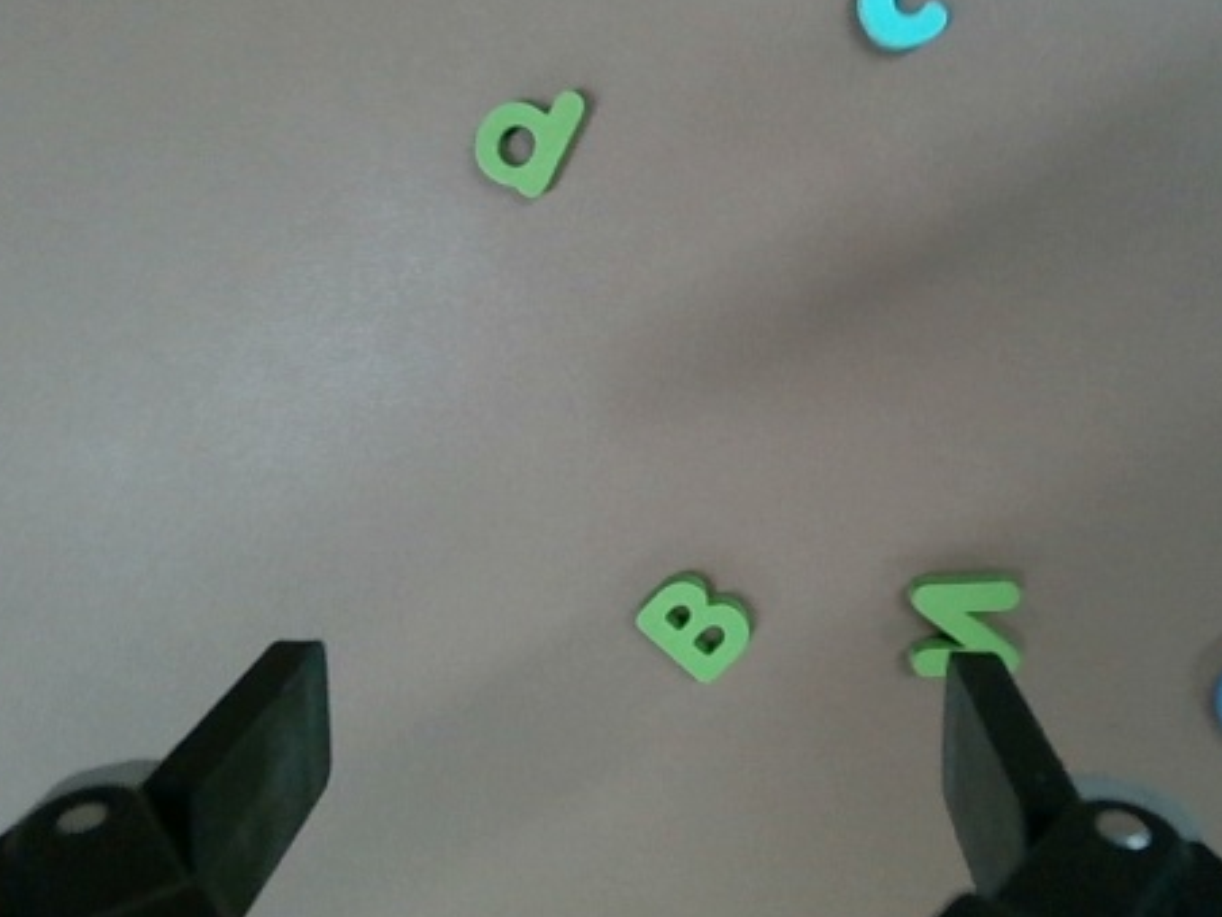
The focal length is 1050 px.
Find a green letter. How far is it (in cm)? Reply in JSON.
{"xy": [552, 125], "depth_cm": 29.7}
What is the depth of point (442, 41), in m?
0.30
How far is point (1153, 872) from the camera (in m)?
0.10
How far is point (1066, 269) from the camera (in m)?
0.31
